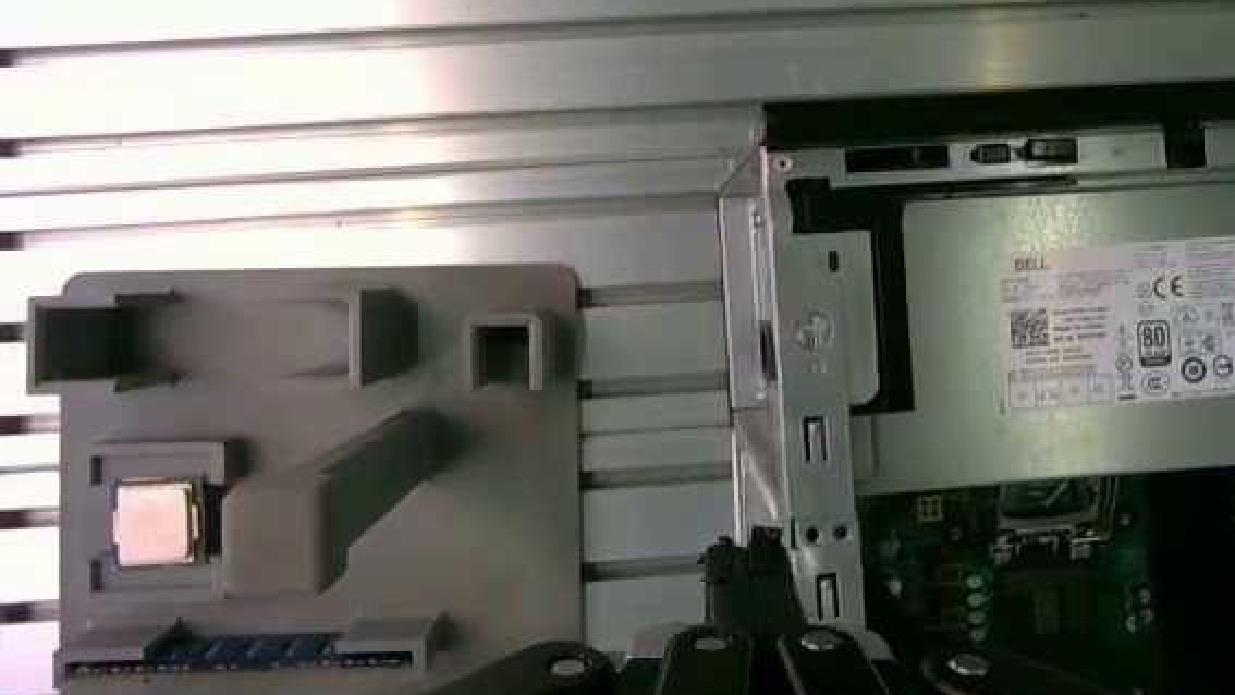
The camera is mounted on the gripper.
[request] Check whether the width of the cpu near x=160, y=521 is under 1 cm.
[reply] no
